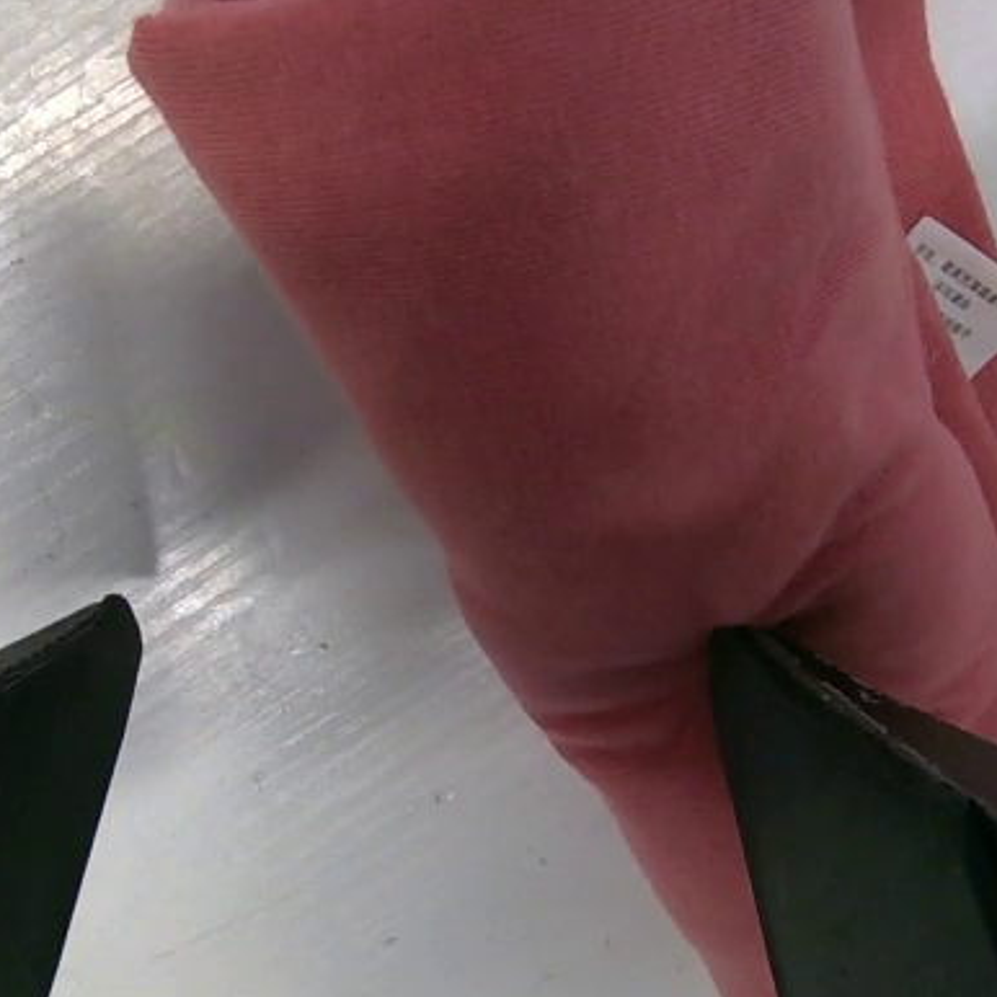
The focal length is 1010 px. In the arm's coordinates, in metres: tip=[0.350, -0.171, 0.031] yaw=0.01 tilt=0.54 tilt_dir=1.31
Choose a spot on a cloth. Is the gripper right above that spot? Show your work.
Cloth: at (577, 158)
Going straight down, the gripper lands at: (406, 571)
Gap right in the image ≈ 0.014 m
Gap up in the image ≈ 0.067 m
Image right, in the arm's axes = (cos(yaw), sin(yaw)) = (cos(0.01), sin(0.01)) = (1.000, 0.010)
Image up, in the arm's axes = (-sin(yaw), cos(yaw)) = (-0.010, 1.000)
Move = gap right * image right + gap up * image up = 0.014 * (1.000, 0.010) + 0.067 * (-0.010, 1.000) = (0.013, 0.067) m
New position = tip + move = (0.350, -0.171) + (0.013, 0.067) = (0.363, -0.104) m
Distance to move = sqrt(0.013^2 + 0.067^2) = 0.068 m
Lined up (within 0.02 m)? 0.068 >= 0.02, so no
